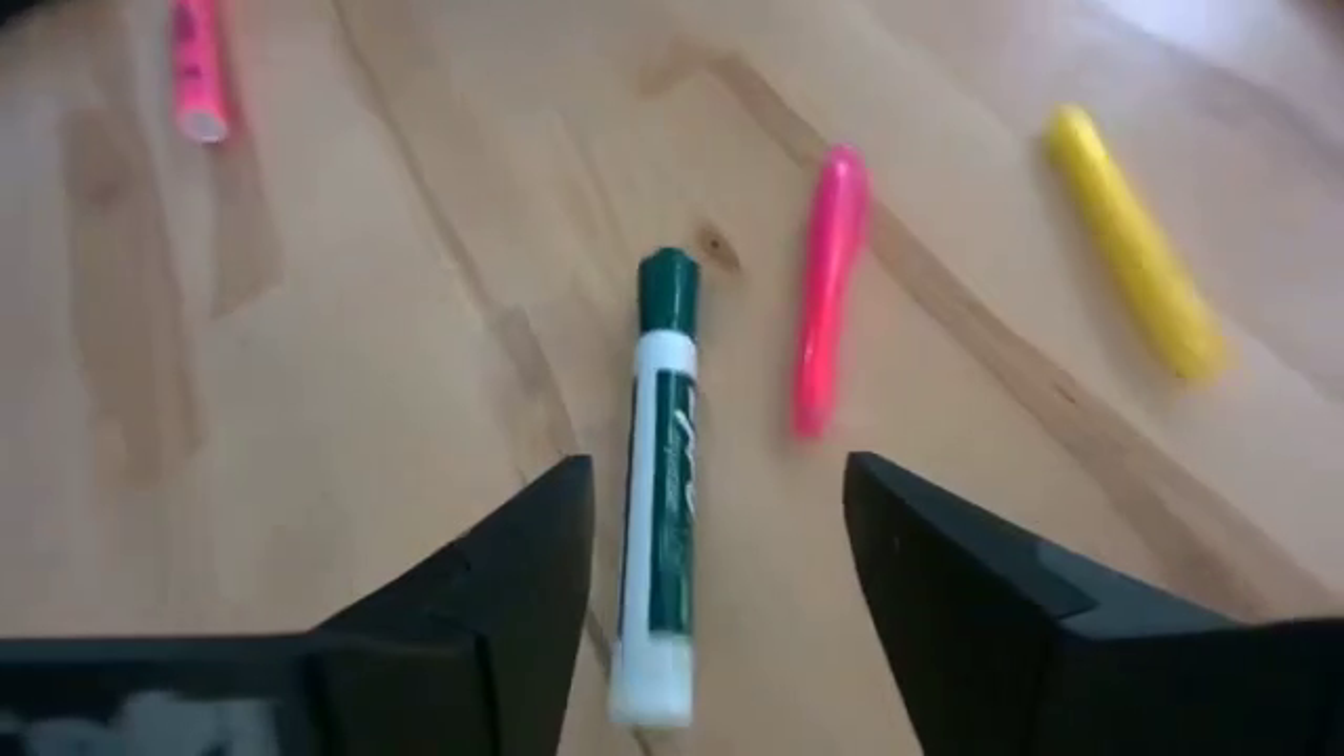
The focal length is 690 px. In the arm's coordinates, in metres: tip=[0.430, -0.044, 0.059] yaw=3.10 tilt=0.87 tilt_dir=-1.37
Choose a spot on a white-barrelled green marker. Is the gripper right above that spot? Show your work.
White-barrelled green marker: pixel (662, 484)
Going straight down, the gripper lands at: (785, 567)
Gap right in the image ≈ -0.025 m
Gap up in the image ≈ 0.016 m
Image right, in the arm's axes = (cos(yaw), sin(yaw)) = (cos(3.10), sin(3.10)) = (-0.999, 0.042)
Image up, in the arm's axes = (-sin(yaw), cos(yaw)) = (-0.042, -0.999)
Move = gap right × image right + gap up × image up = -0.025 × (-0.999, 0.042) + 0.016 × (-0.042, -0.999) = (0.024, -0.017) m
Target = tip + move = (0.430, -0.044) + (0.024, -0.017) = (0.454, -0.061) m
Distance to move = √(0.024² + (-0.017)²) = 0.029 m
Lined up (within 0.02 m)? 0.029 ≥ 0.02, so no
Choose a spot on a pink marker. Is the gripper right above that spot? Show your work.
Pink marker: pixel (826, 284)
Going straight down, the gripper lands at: (785, 567)
Gap right in the image ≈ 0.018 m
Gap up in the image ≈ 0.073 m
Image right, in the arm's axes = (cos(yaw), sin(yaw)) = (cos(3.10), sin(3.10)) = (-0.999, 0.042)
Image up, in the arm's axes = (-sin(yaw), cos(yaw)) = (-0.042, -0.999)
Move = gap right × image right + gap up × image up = 0.018 × (-0.999, 0.042) + 0.073 × (-0.042, -0.999) = (-0.021, -0.072) m
Target = tip + move = (0.430, -0.044) + (-0.021, -0.072) = (0.409, -0.116) m
Distance to move = √((-0.021)² + (-0.072)²) = 0.075 m
Lined up (within 0.02 m)? 0.075 ≥ 0.02, so no
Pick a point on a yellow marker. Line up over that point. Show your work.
Yellow marker: pixel (1137, 240)
Going straight down, the gripper lands at: (785, 567)
Gap right in the image ≈ 0.094 m
Gap up in the image ≈ 0.073 m
Image right, in the arm's axes = (cos(yaw), sin(yaw)) = (cos(3.10), sin(3.10)) = (-0.999, 0.042)
Image up, in the arm's axes = (-sin(yaw), cos(yaw)) = (-0.042, -0.999)
Move = gap right × image right + gap up × image up = 0.094 × (-0.999, 0.042) + 0.073 × (-0.042, -0.999) = (-0.097, -0.069) m
Target = tip + move = (0.430, -0.044) + (-0.097, -0.069) = (0.333, -0.113) m
Distance to move = √((-0.097)² + (-0.069)²) = 0.119 m
Lined up before moving (within 0.02 m)? 0.119 ≥ 0.02, so no
